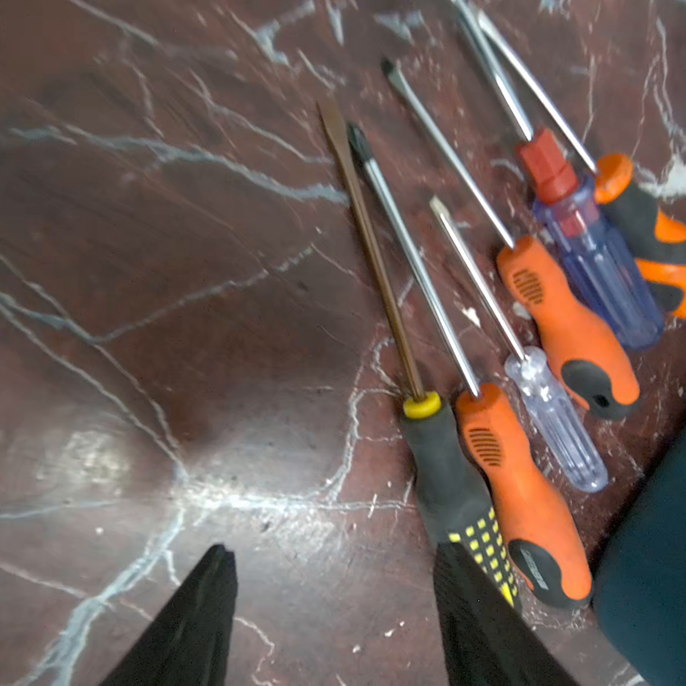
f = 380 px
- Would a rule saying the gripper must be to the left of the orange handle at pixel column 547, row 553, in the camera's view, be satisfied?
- Yes
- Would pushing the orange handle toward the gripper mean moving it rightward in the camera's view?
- No
